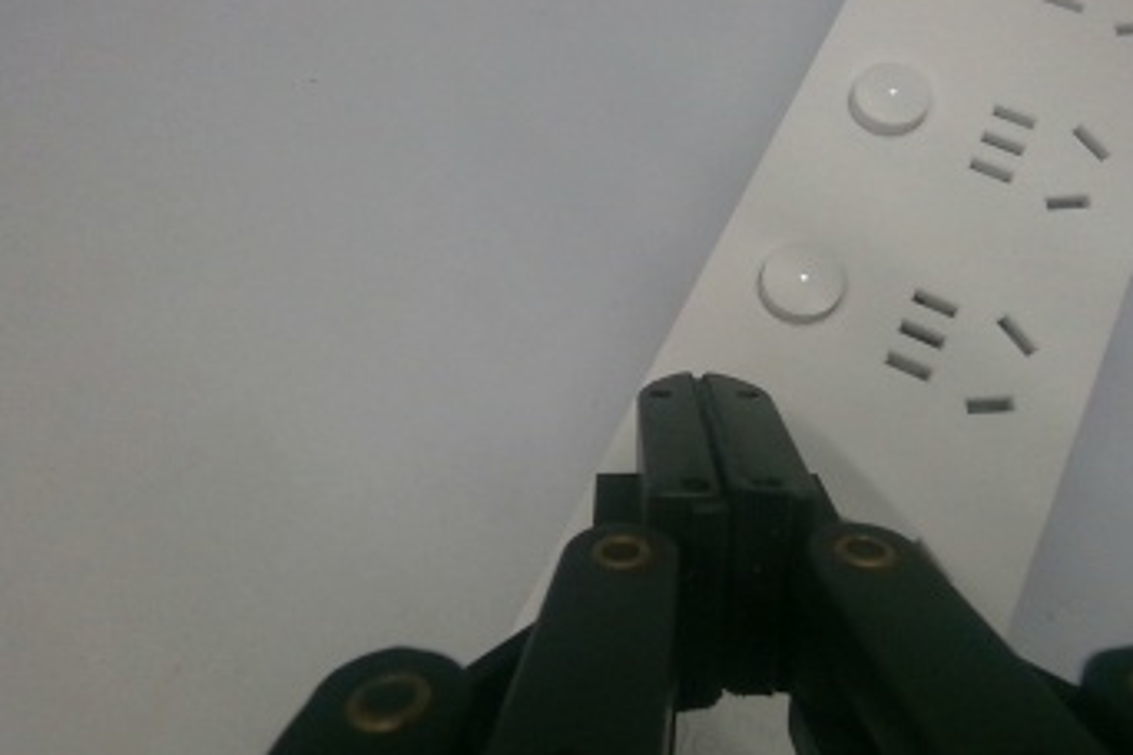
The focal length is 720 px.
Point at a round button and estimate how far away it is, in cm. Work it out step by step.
Pixel: (806, 286)
Edges: (760, 284), (843, 284)
Apparent size = 843 - 760 = 83 px
True size ≈ 1.4 cm
Depth = focal length · true size / apparent size = 720 · 1.4 / 83 = 12.1 cm
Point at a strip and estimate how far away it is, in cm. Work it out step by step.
Pixel: (952, 240)
Edges: (752, 183), (1118, 311)
Apparent size = √((1118 - 752)² + (311 - 183)²) = 388 px
True size ≈ 6.5 cm
Depth = focal length · true size / apparent size = 720 · 6.5 / 388 = 12.1 cm
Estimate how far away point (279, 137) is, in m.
0.177
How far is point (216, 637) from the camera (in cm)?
14.1
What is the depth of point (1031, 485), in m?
0.111
